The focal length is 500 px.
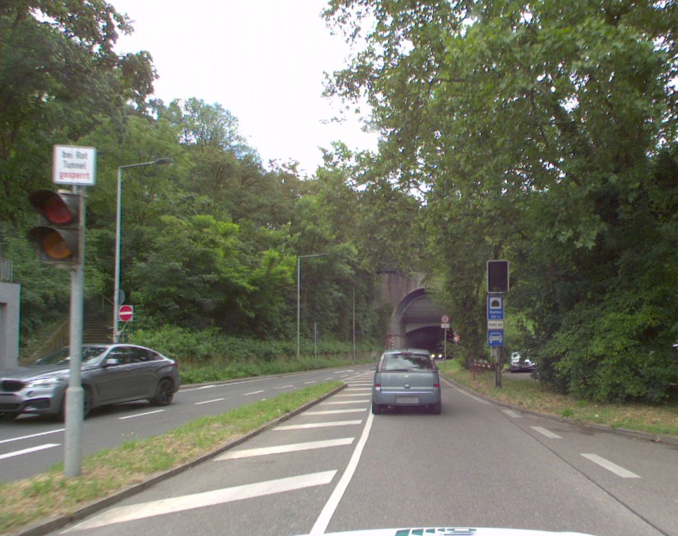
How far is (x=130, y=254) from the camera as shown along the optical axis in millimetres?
30853

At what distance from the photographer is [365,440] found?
814 cm

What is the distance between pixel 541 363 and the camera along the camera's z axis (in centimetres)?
1312

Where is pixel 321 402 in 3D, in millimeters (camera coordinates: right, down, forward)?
(-445, 3895, 14692)

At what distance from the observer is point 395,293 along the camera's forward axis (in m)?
73.2

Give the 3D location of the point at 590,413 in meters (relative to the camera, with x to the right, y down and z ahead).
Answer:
(5.53, 3.11, 9.98)

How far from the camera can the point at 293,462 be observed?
6.71m

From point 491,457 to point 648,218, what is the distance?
291 inches

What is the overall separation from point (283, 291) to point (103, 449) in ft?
94.8

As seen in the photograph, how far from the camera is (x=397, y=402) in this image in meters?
10.9

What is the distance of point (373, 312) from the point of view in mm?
61550

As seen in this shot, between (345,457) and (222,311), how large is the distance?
25374mm

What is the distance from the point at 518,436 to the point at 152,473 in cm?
581

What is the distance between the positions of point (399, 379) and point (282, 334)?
2864 centimetres

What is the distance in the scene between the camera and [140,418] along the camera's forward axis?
39.2 ft

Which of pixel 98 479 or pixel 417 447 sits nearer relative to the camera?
pixel 98 479

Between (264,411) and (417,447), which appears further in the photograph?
(264,411)

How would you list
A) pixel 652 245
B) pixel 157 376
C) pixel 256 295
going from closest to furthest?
pixel 652 245 → pixel 157 376 → pixel 256 295

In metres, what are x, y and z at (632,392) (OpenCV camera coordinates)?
(6.68, 2.75, 10.24)

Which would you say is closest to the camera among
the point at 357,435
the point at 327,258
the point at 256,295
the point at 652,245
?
the point at 357,435

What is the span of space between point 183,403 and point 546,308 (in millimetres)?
11511

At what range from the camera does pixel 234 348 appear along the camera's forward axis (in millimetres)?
28911

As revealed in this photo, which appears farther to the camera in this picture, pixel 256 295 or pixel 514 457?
pixel 256 295
